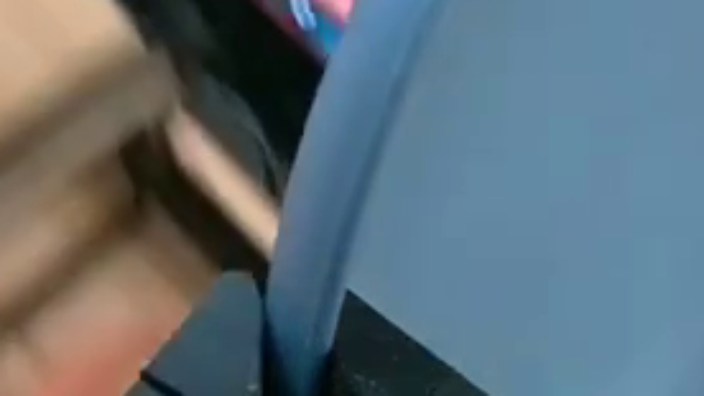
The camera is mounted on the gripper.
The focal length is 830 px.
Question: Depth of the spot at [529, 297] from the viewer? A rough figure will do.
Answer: 150 mm

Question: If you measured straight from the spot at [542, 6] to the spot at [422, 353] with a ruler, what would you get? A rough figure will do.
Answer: 62 mm

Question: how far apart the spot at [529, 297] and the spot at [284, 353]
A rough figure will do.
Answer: 71 mm

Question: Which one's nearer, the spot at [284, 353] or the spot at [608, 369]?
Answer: the spot at [284, 353]

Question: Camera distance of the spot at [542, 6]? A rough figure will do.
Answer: 124 mm

